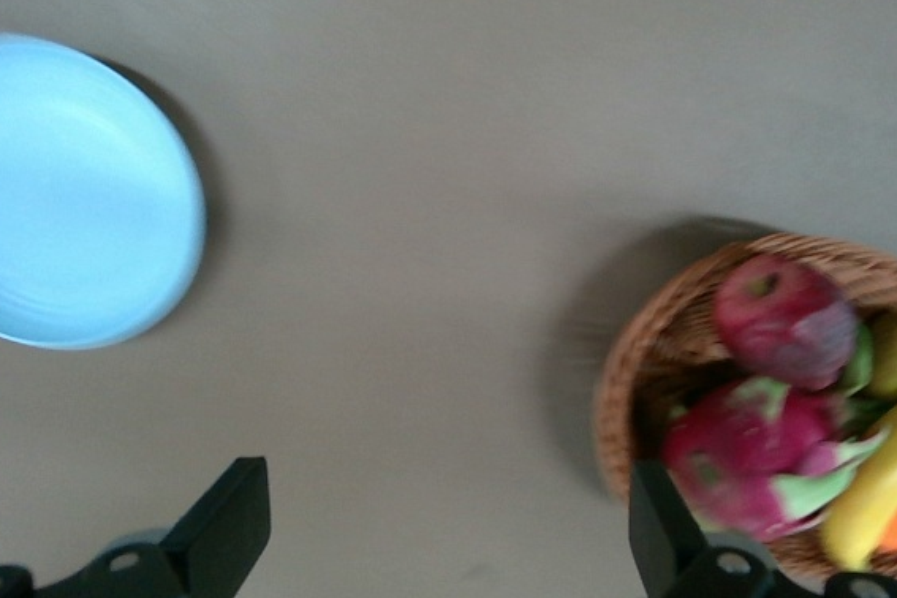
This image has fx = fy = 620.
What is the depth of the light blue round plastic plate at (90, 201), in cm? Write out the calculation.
Physical size ≈ 18.5 cm
Edge pixels: (90, 59), (90, 347)
Size in pixels = 347 - 59 = 288 px
Depth = focal length · physical size / size in pixels = 620 · 18.5 / 288 = 39.8 cm
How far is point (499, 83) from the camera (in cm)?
41.0
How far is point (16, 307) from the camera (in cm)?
40.7
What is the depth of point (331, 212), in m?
0.423
